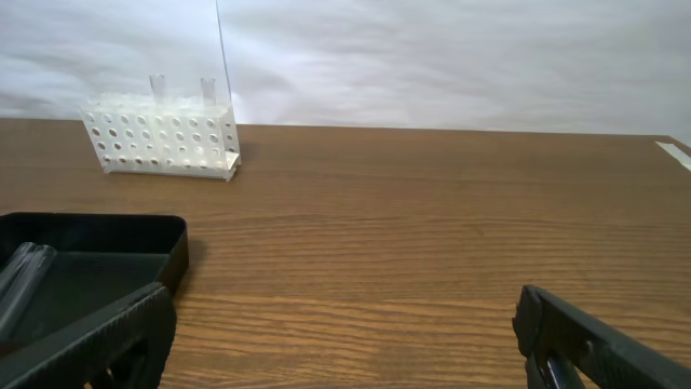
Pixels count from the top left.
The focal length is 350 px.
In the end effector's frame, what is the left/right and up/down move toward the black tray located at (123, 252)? left by 8.7 inches, down by 5.4 inches
